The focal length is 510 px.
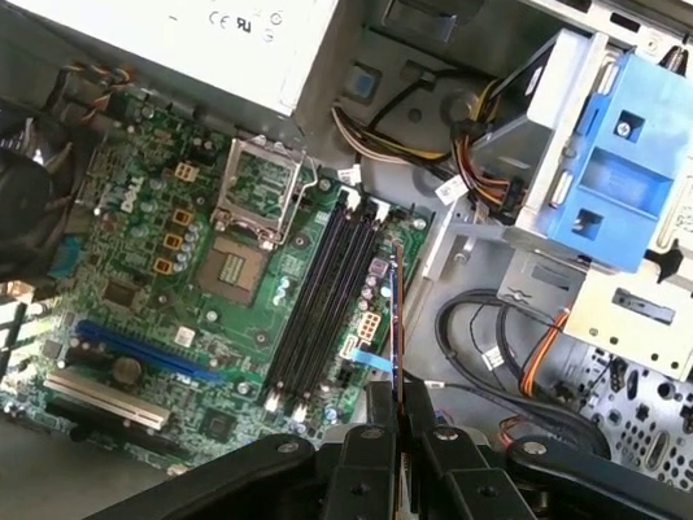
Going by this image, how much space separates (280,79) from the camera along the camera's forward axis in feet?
0.70

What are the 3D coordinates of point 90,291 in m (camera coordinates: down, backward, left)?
(0.022, -0.366, 0.181)

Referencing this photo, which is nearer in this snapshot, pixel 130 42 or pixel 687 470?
pixel 130 42

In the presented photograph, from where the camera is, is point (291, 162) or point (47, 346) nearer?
point (291, 162)

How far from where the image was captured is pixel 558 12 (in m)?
0.20

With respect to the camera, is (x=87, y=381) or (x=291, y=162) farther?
(x=87, y=381)

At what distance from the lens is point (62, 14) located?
0.701 feet

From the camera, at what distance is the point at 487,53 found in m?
0.30

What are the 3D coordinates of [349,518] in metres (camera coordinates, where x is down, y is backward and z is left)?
(0.041, -0.082, -0.001)

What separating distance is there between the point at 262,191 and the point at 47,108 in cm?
13.5

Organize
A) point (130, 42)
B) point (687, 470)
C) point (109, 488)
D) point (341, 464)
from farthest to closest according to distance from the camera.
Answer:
1. point (109, 488)
2. point (687, 470)
3. point (130, 42)
4. point (341, 464)

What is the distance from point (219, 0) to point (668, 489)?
0.22m

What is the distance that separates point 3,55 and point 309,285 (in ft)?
0.69

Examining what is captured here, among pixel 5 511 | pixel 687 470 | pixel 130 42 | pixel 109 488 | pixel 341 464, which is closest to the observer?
pixel 341 464

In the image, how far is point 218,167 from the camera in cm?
35.8

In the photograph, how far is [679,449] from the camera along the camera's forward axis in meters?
0.26

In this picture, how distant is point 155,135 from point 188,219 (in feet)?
0.21

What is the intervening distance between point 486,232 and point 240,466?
184 millimetres

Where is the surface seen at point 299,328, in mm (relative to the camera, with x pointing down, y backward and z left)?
(48, -360, 33)

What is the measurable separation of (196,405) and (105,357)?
0.07 m

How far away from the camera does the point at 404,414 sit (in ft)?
0.48

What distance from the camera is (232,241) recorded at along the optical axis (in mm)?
361

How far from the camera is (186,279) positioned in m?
0.36
